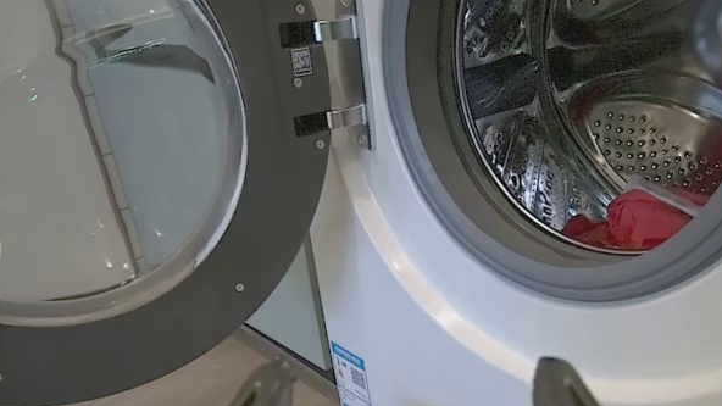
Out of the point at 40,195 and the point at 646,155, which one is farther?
the point at 646,155

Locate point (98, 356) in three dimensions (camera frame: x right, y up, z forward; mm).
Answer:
(-228, -134, 517)

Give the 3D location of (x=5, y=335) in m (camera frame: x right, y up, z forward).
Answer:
(-0.282, -0.106, 0.476)

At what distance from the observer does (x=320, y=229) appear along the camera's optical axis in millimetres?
699

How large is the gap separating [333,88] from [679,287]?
1.162 feet

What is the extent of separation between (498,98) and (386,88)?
0.703 ft

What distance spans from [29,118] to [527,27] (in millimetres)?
574

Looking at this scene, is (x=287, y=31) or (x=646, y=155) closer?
(x=287, y=31)

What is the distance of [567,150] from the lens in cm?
81.8

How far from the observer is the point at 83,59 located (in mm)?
464

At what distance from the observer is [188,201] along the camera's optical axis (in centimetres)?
53.2

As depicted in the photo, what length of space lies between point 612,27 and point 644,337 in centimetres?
45.3

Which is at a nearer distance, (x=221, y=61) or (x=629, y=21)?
(x=221, y=61)

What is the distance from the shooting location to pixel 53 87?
0.460 meters

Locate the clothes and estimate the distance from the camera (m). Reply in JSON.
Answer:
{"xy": [633, 222], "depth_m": 0.596}

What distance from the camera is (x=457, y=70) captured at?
1.933ft

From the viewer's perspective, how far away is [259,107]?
1.718ft

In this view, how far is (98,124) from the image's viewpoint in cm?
48.4
